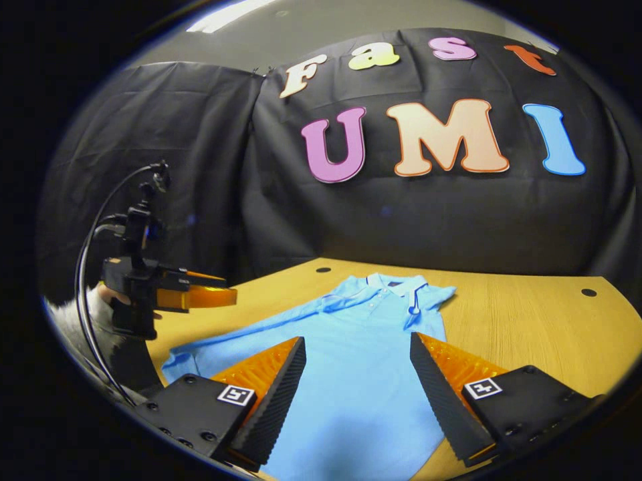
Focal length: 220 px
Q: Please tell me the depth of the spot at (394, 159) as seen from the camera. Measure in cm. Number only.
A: 62.3
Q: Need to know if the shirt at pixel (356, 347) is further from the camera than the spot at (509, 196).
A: no
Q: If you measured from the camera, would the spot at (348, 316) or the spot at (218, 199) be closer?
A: spot at (348, 316)
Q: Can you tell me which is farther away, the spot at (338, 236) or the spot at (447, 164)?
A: spot at (338, 236)
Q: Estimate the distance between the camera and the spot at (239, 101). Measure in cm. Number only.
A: 85.5
